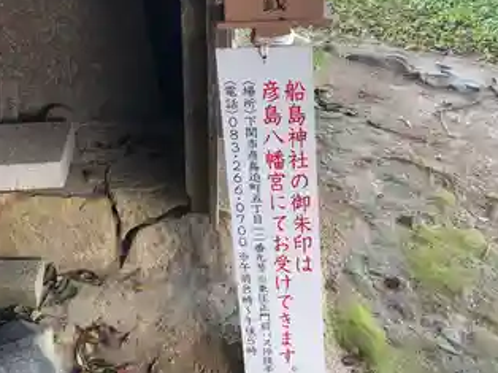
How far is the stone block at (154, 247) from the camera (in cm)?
337.5
